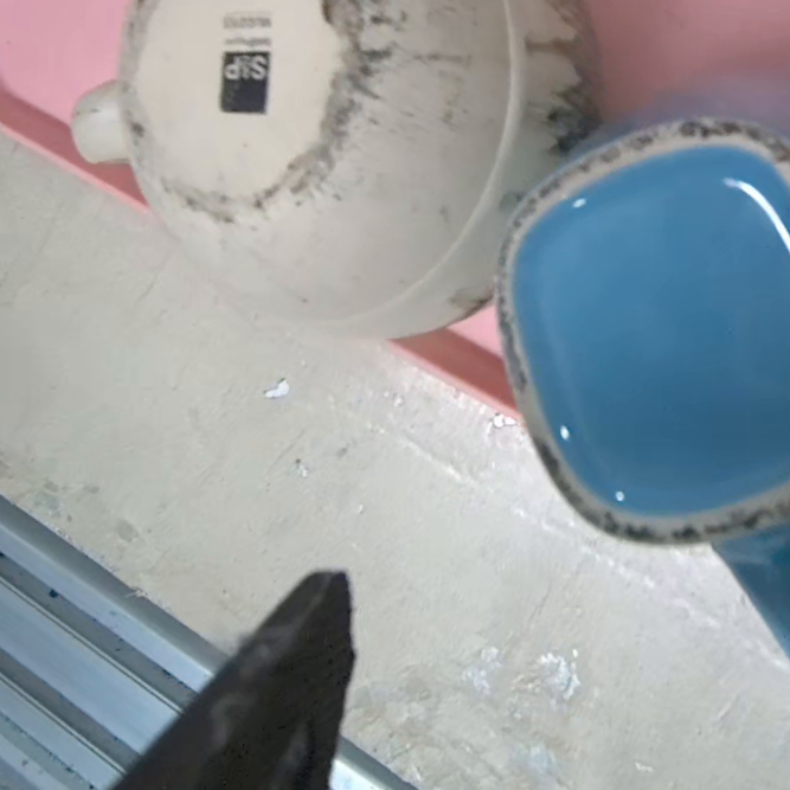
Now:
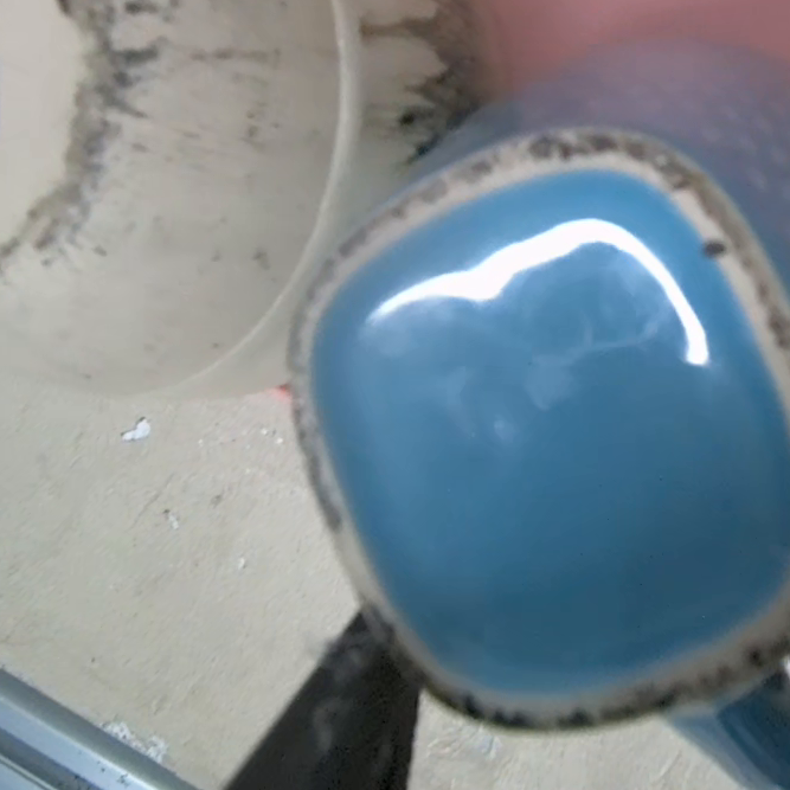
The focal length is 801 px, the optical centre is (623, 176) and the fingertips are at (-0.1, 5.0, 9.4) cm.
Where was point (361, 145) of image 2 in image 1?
[521, 132]
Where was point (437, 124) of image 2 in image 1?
[573, 123]
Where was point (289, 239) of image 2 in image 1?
[464, 201]
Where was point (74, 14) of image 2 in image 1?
[334, 23]
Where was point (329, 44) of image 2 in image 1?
[504, 54]
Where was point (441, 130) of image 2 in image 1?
[578, 127]
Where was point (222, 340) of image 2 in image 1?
[407, 277]
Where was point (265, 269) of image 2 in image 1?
[446, 222]
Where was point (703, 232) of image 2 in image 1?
out of view
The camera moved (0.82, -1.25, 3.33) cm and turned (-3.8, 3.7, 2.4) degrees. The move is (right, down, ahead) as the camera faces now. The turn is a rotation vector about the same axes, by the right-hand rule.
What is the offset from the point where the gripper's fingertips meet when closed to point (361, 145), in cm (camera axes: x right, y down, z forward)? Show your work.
In image 1: (521, 132)
Lens distortion: small
Without the rotation = (521, 132) rotated by (3.8, -3.7, -2.4) degrees = (464, 83)
Parallax in x = 464 - 361 = 103 px
Pixels from centre = 464 - 623 = -159 px
Depth = (focal length * move right - pixels from centre * move ahead) / parallax = (801 * 0.82 - (-159) * 3.33) / 103 = (656.82 - (-529.47)) / 103 = 1186.29 / 103 = 11.5 cm
Right of the camera = (x - centre x) * depth / focal length = (361 - 623) * 11.5 / 801 = -3.8 cm
Down from the camera = (y - centre y) * depth / focal length = (145 - 176) * 11.5 / 801 = -0.4 cm
Offset = (right, down, depth) - fingertips = (-3.8, -0.4, 11.5) - (-0.1, 5.0, 9.4) = (-3.7, -5.4, 2.1) cm
Between the fingers? no
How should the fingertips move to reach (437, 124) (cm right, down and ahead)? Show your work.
In image 1: (573, 123)
Lens distortion: small
Without the rotation = (573, 123) rotated by (3.8, -3.7, -2.4) degrees = (517, 72)
Parallax in x = 517 - 437 = 80 px
Pixels from centre = 517 - 623 = -106 px
Depth = (focal length * move right - pixels from centre * move ahead) / parallax = (801 * 0.82 - (-106) * 3.33) / 80 = (656.82 - (-352.98)) / 80 = 1009.8 / 80 = 12.6 cm
Right of the camera = (x - centre x) * depth / focal length = (437 - 623) * 12.6 / 801 = -2.9 cm
Down from the camera = (y - centre y) * depth / focal length = (124 - 176) * 12.6 / 801 = -0.8 cm
Offset = (right, down, depth) - fingertips = (-2.9, -0.8, 12.6) - (-0.1, 5.0, 9.4) = (-2.8, -5.8, 3.2) cm
Between the fingers? no
